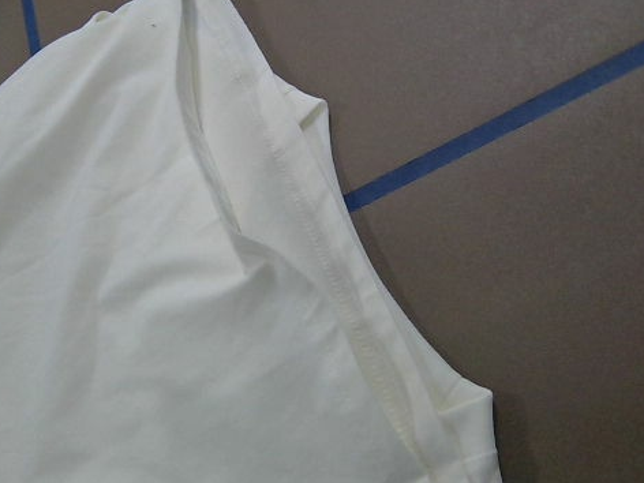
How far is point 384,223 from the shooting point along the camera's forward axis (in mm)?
299

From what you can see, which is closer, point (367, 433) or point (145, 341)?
point (367, 433)

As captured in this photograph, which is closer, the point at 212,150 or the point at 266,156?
the point at 266,156

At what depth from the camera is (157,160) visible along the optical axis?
14.60 inches

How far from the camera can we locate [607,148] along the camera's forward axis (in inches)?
10.50

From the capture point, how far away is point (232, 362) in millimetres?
304

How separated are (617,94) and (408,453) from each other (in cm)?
17.5

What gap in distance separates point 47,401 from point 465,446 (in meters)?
0.225

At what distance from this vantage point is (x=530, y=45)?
11.57 inches

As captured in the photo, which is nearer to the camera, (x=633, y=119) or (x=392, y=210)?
(x=633, y=119)

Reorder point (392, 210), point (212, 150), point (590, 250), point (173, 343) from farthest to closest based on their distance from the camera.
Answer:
point (212, 150) → point (173, 343) → point (392, 210) → point (590, 250)

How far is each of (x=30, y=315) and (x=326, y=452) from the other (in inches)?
8.06

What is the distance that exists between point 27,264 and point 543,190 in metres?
0.304

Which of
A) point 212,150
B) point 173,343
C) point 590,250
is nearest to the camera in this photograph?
point 590,250

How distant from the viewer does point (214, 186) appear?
34.1cm

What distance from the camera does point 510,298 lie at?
0.871 ft

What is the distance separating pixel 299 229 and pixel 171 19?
174mm

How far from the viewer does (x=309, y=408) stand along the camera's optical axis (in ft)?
0.925

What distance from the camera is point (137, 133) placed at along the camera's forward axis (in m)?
0.383

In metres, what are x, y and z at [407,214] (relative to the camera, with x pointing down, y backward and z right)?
(-0.012, -0.295, 0.040)

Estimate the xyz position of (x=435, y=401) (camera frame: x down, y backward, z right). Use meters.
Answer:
(0.067, -0.263, 0.047)

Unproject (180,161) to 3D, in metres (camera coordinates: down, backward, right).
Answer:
(-0.046, -0.361, -0.081)

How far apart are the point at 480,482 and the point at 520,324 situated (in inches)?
2.56
